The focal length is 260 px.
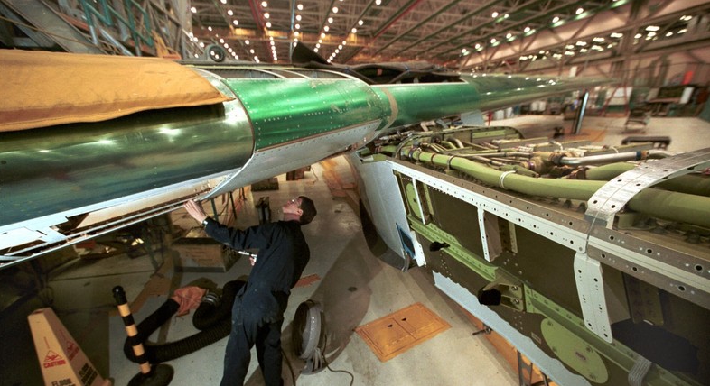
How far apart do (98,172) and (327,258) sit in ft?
14.2

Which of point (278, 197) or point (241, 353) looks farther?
point (278, 197)

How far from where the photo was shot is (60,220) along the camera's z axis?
1.56 metres

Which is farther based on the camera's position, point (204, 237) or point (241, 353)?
point (204, 237)

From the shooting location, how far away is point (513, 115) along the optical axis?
64.5ft

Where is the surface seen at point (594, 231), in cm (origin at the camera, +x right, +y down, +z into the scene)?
(127, 20, 138)

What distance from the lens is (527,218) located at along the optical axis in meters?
1.73

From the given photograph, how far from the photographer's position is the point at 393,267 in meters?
4.91

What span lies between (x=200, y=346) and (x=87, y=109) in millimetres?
3216

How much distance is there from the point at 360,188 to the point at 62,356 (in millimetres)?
4494

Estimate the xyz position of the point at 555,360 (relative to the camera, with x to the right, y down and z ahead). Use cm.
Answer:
(160, 134, 208)

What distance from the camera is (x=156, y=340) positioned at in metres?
3.54

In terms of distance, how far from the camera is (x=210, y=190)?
96.0 inches

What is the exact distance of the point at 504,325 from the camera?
2525mm

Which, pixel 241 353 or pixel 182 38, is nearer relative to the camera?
pixel 241 353

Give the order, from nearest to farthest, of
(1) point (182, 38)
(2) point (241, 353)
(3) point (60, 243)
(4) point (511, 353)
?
(3) point (60, 243) → (2) point (241, 353) → (4) point (511, 353) → (1) point (182, 38)

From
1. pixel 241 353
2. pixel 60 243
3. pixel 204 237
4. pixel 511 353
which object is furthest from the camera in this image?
pixel 204 237

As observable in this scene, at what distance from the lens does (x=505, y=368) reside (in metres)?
3.02

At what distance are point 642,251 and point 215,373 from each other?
3.98 m

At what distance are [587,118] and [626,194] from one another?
44.2 ft

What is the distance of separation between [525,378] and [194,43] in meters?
12.2

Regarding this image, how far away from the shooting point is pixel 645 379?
4.80 ft

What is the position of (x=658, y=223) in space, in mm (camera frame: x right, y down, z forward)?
(1802, 179, 1538)
